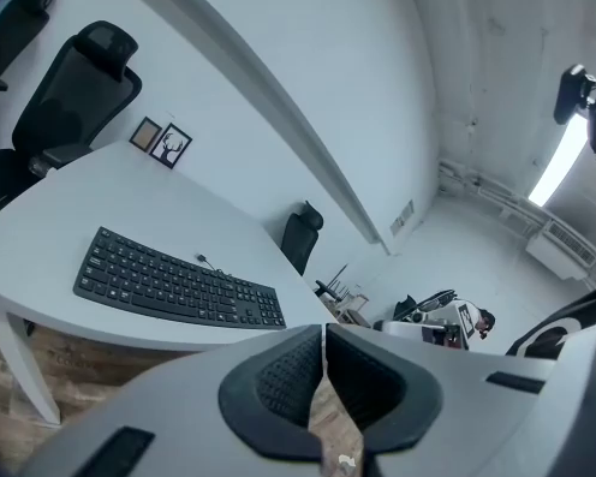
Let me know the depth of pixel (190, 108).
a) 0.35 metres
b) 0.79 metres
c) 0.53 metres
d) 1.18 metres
b
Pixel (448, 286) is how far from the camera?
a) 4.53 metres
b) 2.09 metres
b
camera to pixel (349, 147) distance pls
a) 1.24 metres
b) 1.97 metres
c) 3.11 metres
a
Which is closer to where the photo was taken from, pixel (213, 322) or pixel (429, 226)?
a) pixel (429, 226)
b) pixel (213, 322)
b
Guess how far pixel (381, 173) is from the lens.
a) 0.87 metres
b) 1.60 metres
b
